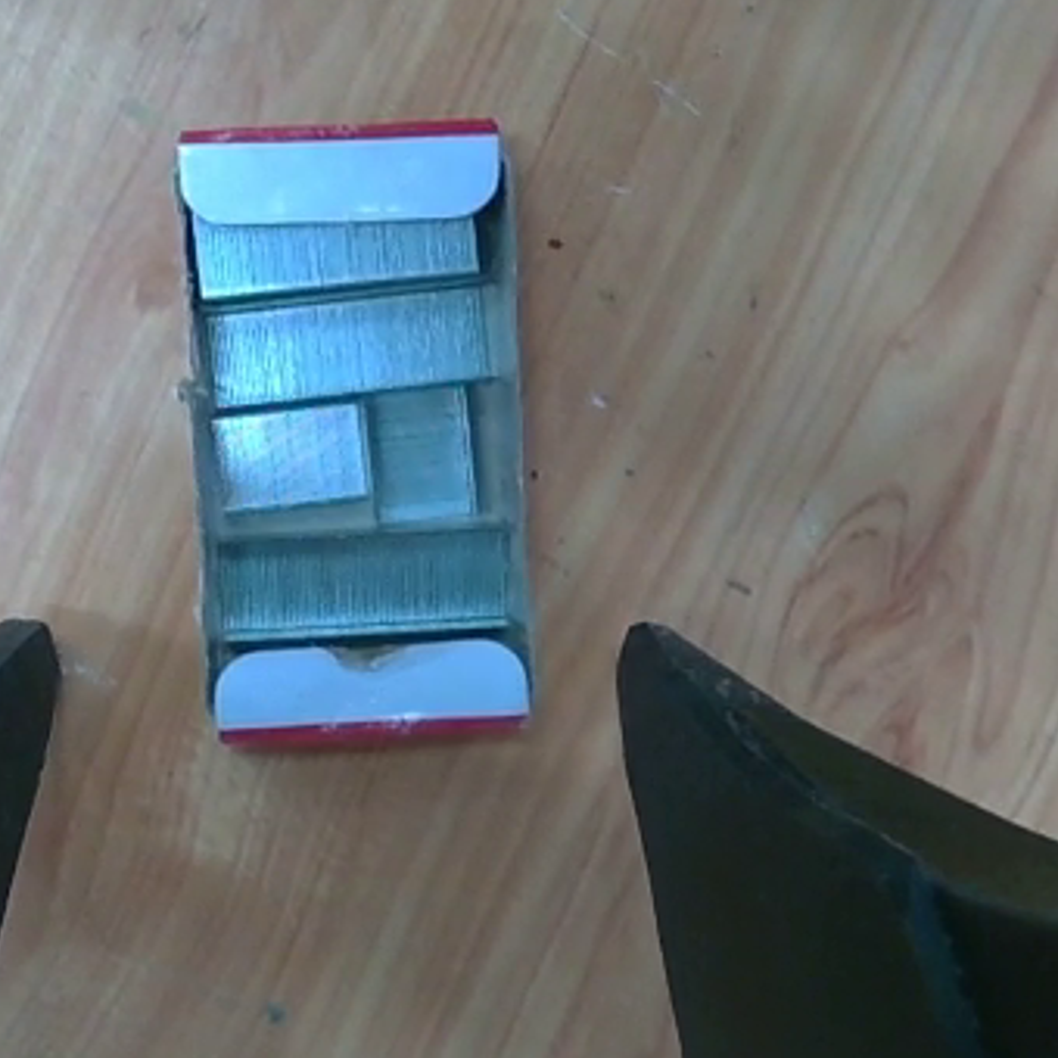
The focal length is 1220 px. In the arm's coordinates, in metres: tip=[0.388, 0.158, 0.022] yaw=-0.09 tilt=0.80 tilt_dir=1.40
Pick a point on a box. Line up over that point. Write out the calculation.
Box: at (353, 396)
Going straight down, the gripper lands at: (330, 655)
Offset right in the picture ~ 0.003 m
Offset up in the picture ~ 0.031 m
Picture right, in the arm's axes = (cos(yaw), sin(yaw)) = (cos(-0.09), sin(-0.09)) = (0.996, -0.090)
Picture up, in the arm's axes = (-sin(yaw), cos(yaw)) = (0.090, 0.996)
Move = offset right * picture right + offset up * picture up = 0.003 * (0.996, -0.090) + 0.031 * (0.090, 0.996) = (0.006, 0.031) m
Target = tip + move = (0.388, 0.158) + (0.006, 0.031) = (0.394, 0.189) m
Length of the move = sqrt(0.006**2 + 0.031**2) = 0.032 m
Already lined up (within 0.02 m)? 0.032 >= 0.02, so no
